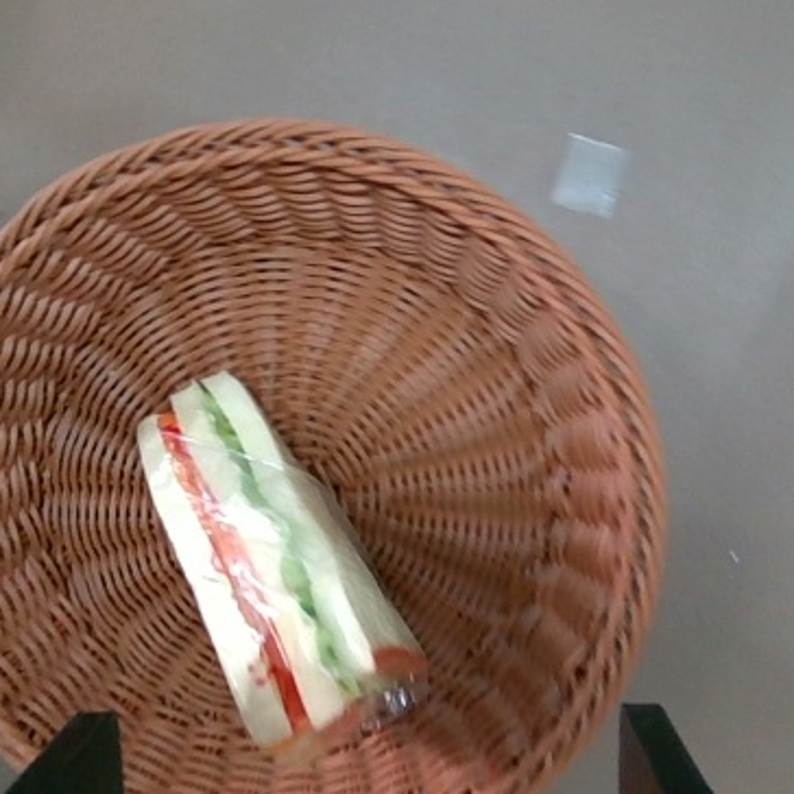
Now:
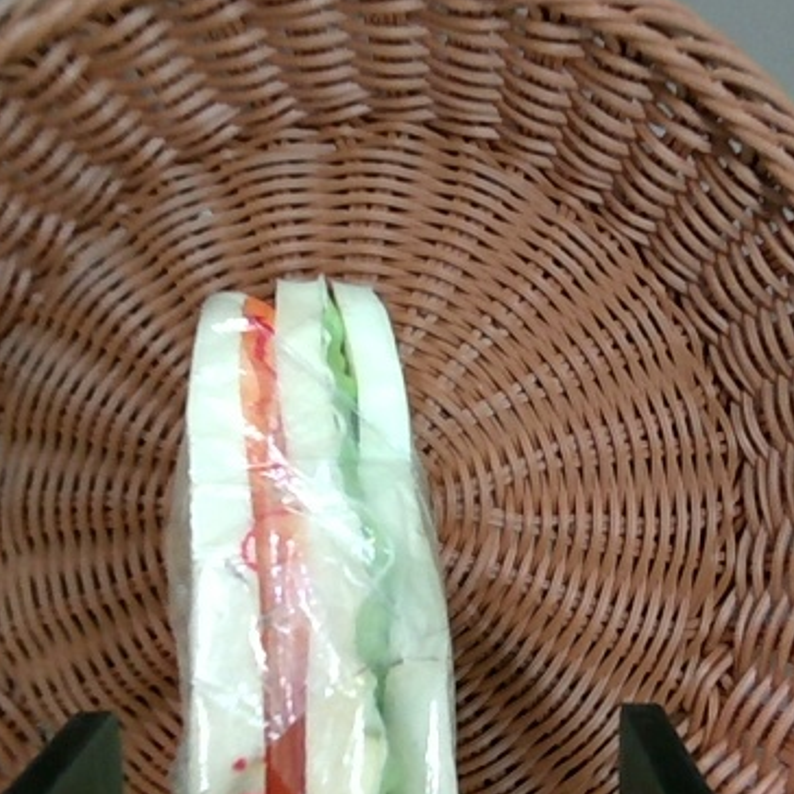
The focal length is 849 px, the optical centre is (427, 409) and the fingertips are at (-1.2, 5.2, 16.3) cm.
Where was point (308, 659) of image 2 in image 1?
[263, 602]
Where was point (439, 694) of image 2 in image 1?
[340, 586]
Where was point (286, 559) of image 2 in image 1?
[235, 559]
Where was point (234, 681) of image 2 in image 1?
[233, 628]
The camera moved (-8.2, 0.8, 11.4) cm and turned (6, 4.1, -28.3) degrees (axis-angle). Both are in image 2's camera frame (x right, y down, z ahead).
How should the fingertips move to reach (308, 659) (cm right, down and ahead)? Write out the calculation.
Same point in image 1: (263, 602)
Lens distortion: small
With the camera's turn undone = (263, 602) rotated by (-6, -4.1, 28.3) degrees = (99, 577)
Shift in x = 99 - 308 = -209 px
Pixels from centre = 99 - 427 = -328 px
Depth = (focal length · move right - pixels from centre · move ahead) / shift = (849 · (-8.2) - (-328) · 11.4) / (-209) = (-6961.8 - (-3739.2)) / (-209) = -3222.6 / (-209) = 15.4 cm
Right of the camera = (x - centre x) · depth / focal length = (308 - 427) · 15.4 / 849 = -2.2 cm
Down from the camera = (y - centre y) · depth / focal length = (659 - 409) · 15.4 / 849 = 4.5 cm
From the fingertips = (right, down, depth) - fingertips = (-2.2, 4.5, 15.4) - (-1.2, 5.2, 16.3) = (-1.0, -0.7, -0.9) cm
Between the fingers? yes
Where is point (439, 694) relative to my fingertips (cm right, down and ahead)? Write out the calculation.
Same point in image 1: (340, 586)
Lens distortion: small
With the camera's turn undone = (340, 586) rotated by (-6, -4.1, 28.3) degrees = (179, 600)
Shift in x = 179 - 439 = -260 px
Pixels from centre = 179 - 427 = -248 px
Depth = (focal length · move right - pixels from centre · move ahead) / shift = (849 · (-8.2) - (-248) · 11.4) / (-260) = (-6961.8 - (-2827.2)) / (-260) = -4134.6 / (-260) = 15.9 cm
Right of the camera = (x - centre x) · depth / focal length = (439 - 427) · 15.9 / 849 = 0.2 cm
Down from the camera = (y - centre y) · depth / focal length = (694 - 409) · 15.9 / 849 = 5.3 cm
From the fingertips = (right, down, depth) - fingertips = (0.2, 5.3, 15.9) - (-1.2, 5.2, 16.3) = (1.4, 0.1, -0.4) cm
Between the fingers? yes
